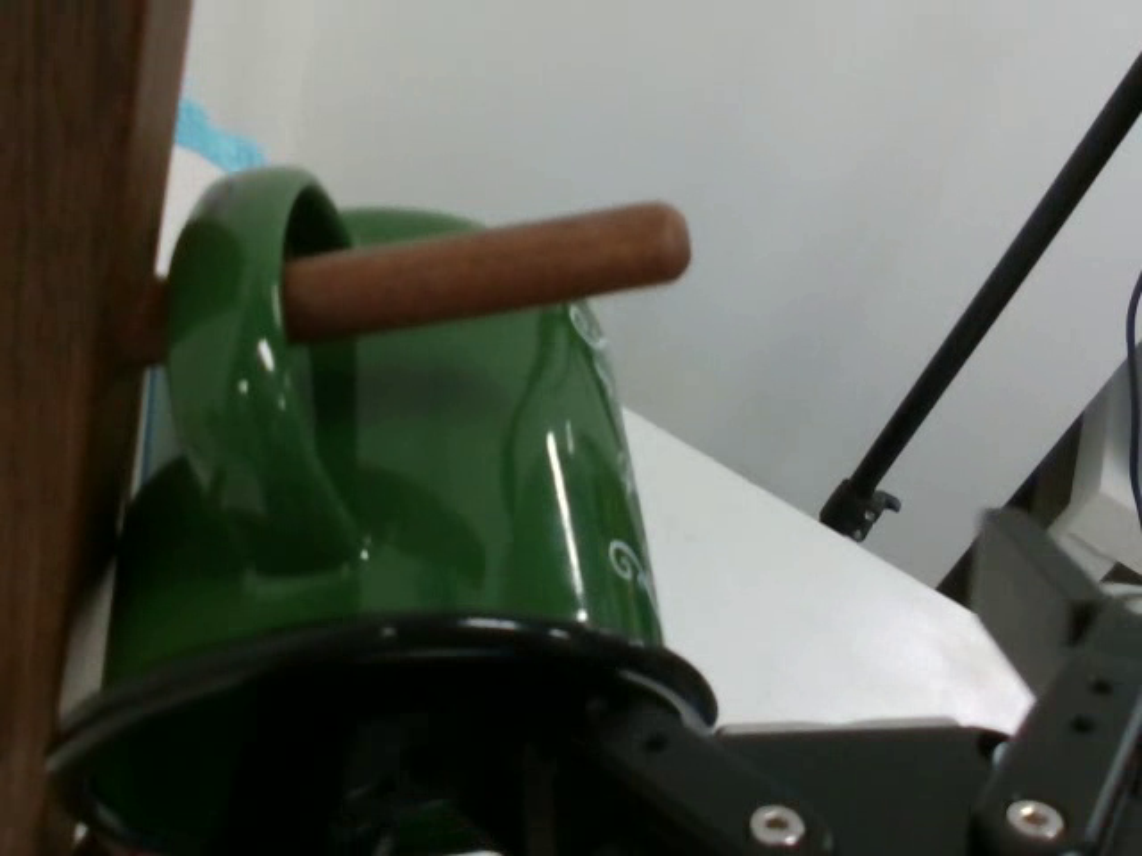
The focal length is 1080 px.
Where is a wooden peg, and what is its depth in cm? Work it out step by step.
Pixel: (482, 268)
Edge pixels: (284, 303), (688, 239)
Apparent span = sqrt((688 - 284)^2 + (303 - 239)^2) = 409 px
Actual span: about 4.5 cm
Depth = focal length * actual span / apparent span = 1080 * 4.5 / 409 = 11.9 cm
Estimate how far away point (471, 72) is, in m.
0.889
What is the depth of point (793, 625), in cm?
51.2
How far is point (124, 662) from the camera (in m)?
0.134
